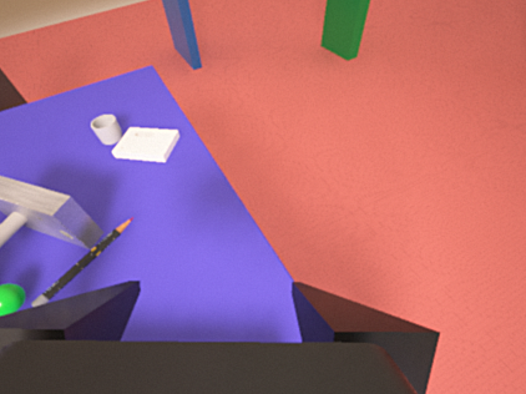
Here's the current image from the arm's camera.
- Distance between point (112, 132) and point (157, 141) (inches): 2.7
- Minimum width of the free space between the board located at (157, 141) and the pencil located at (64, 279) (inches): 3.6
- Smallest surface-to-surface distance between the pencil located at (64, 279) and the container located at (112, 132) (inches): 6.0
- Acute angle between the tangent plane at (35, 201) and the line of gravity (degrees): 89
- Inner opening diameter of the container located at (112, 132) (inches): 1.2
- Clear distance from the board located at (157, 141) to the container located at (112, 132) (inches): 0.4
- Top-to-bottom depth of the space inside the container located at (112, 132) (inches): 1.0
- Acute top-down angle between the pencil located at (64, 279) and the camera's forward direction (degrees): 35
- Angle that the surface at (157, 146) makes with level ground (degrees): 0
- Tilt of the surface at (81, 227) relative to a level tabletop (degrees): 90
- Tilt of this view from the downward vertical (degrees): 40
